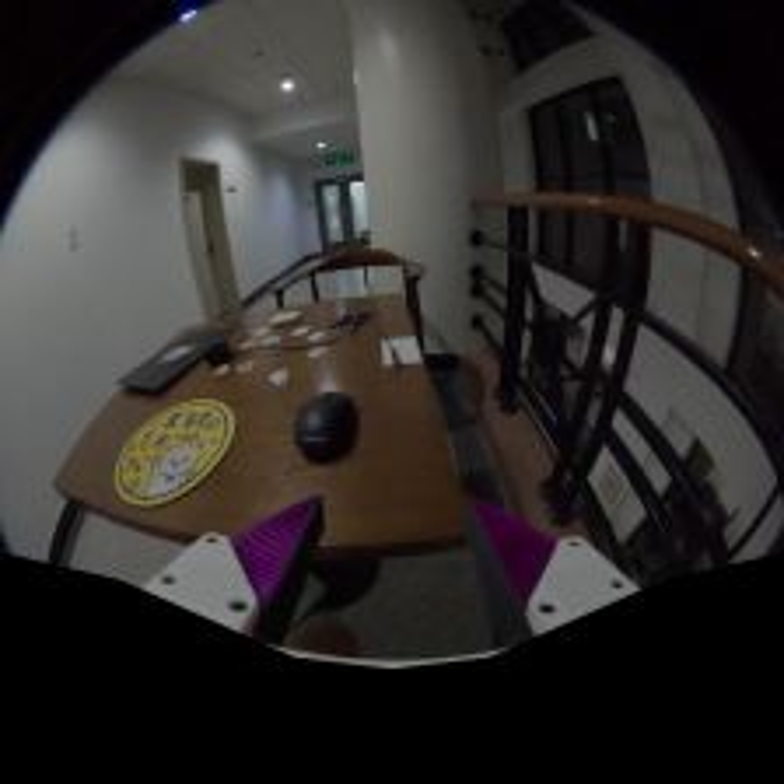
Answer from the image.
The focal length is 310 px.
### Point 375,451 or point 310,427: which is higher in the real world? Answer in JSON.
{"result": "point 310,427"}

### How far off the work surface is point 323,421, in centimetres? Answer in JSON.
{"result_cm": 3.2}

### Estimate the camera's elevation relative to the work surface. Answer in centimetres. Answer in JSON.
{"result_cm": 22.5}

